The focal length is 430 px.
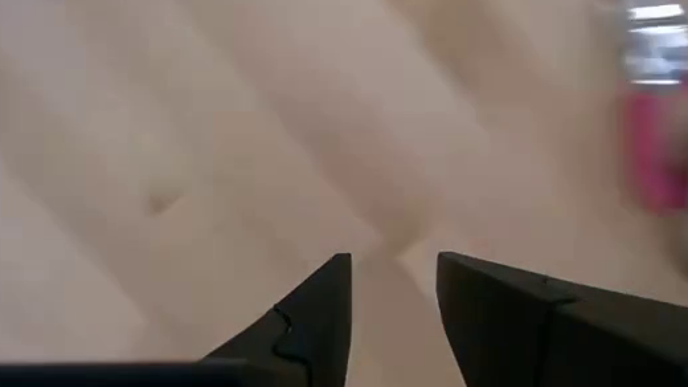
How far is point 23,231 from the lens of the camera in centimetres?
26.0

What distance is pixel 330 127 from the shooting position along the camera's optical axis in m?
0.260

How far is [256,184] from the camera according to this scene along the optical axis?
0.262 metres

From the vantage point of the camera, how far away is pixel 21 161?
0.256 meters

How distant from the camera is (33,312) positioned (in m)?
0.265

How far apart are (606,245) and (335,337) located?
0.262m

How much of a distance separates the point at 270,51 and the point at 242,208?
0.095 m

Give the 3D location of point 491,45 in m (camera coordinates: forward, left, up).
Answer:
(0.258, -0.089, 0.089)

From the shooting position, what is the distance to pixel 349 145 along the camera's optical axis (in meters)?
0.262

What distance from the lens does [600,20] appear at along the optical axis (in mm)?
259

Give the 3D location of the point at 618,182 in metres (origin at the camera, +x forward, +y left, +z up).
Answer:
(0.269, -0.177, 0.007)

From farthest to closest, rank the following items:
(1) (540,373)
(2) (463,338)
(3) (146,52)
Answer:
(3) (146,52) → (2) (463,338) → (1) (540,373)

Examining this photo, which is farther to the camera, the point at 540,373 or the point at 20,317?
the point at 20,317

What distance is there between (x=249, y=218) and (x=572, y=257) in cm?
20.8

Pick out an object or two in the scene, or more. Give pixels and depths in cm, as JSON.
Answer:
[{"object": "pliers", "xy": [647, 146], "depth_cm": 26.8}]

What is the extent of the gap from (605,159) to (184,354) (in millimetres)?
293

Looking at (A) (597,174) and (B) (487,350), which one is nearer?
(B) (487,350)

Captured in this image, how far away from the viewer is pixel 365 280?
0.270m
